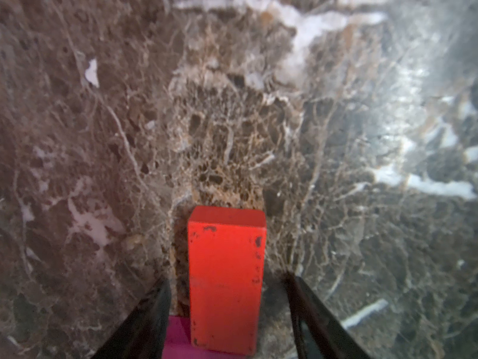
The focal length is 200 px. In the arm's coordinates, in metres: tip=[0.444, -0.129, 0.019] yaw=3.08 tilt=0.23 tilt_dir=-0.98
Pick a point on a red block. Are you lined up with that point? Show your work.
Red block: pixel (226, 279)
Spot straight below the gripper: (228, 287)
Gap right in the image ≈ 0.001 m
Gap up in the image ≈ 0.016 m
Image right, in the arm's axes = (cos(yaw), sin(yaw)) = (cos(3.08), sin(3.08)) = (-0.998, 0.062)
Image up, in the arm's axes = (-sin(yaw), cos(yaw)) = (-0.062, -0.998)
Move = gap right × image right + gap up × image up = 0.001 × (-0.998, 0.062) + 0.016 × (-0.062, -0.998) = (-0.002, -0.016) m
New position = tip + move = (0.444, -0.129) + (-0.002, -0.016) = (0.442, -0.145) m
Distance to move = √((-0.002)² + (-0.016)²) = 0.016 m
Lined up (within 0.02 m)? 0.016 < 0.02, so yes
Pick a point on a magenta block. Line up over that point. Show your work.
Magenta block: pixel (176, 336)
Spot straight below the gripper: (228, 287)
Gap right in the image ≈ -0.025 m
Gap up in the image ≈ -0.023 m
Image right, in the arm's axes = (cos(yaw), sin(yaw)) = (cos(3.08), sin(3.08)) = (-0.998, 0.062)
Image up, in the arm's axes = (-sin(yaw), cos(yaw)) = (-0.062, -0.998)
Move = gap right × image right + gap up × image up = -0.025 × (-0.998, 0.062) + (-0.023) × (-0.062, -0.998) = (0.026, 0.021) m
New position = tip + move = (0.444, -0.129) + (0.026, 0.021) = (0.470, -0.108) m
Distance to move = √(0.026² + 0.021²) = 0.033 m
Already lined up (within 0.02 m)? 0.033 ≥ 0.02, so no
